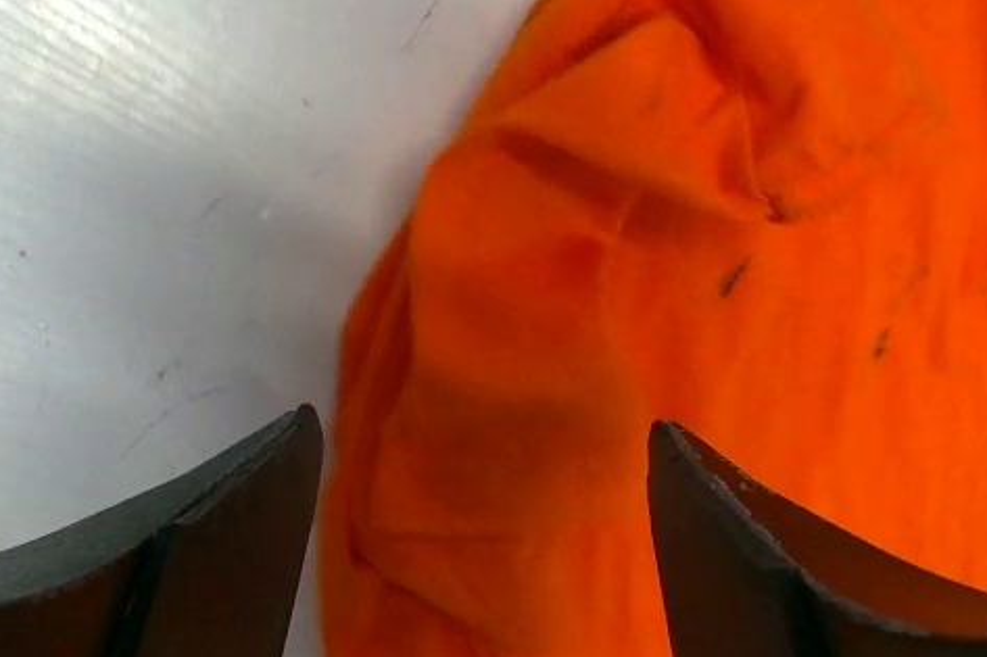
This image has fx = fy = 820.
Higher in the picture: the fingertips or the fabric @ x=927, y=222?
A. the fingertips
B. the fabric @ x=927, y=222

B. the fabric @ x=927, y=222

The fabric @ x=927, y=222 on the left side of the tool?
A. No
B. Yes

A. No

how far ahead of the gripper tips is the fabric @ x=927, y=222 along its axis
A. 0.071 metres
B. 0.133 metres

B. 0.133 metres

